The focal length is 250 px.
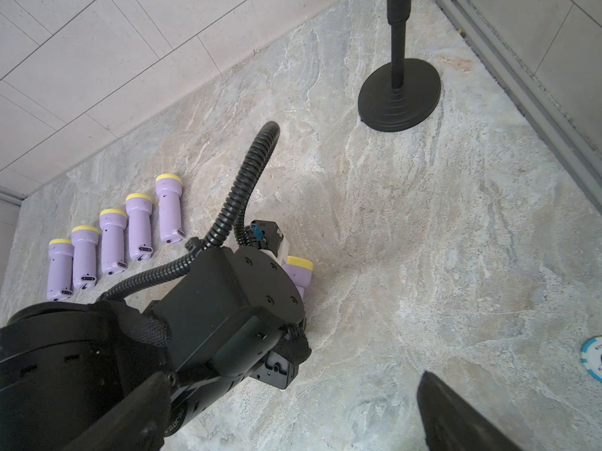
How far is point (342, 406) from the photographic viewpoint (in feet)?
0.952

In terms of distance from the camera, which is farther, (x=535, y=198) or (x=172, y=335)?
(x=535, y=198)

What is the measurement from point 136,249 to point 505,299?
0.546 m

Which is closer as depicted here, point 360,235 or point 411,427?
point 411,427

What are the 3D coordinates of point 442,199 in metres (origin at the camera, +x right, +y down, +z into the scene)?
(0.180, -0.030, 0.335)

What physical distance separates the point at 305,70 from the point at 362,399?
511 mm

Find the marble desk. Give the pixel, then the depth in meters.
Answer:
(486, 234), 0.306 meters

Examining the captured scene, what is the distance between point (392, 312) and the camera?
0.308 m

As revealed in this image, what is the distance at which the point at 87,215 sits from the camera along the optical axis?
1.882ft

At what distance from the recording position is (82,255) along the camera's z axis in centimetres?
48.4

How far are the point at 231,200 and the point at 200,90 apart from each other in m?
0.544

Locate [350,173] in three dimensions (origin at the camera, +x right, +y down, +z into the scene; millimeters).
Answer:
(73, -72, 389)

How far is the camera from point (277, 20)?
0.560 meters

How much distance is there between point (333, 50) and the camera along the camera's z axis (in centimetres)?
49.0

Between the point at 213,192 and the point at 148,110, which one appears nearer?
the point at 213,192

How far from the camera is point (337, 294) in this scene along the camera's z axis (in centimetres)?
33.5

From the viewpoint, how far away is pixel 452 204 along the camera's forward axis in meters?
0.330

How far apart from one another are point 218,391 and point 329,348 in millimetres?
186
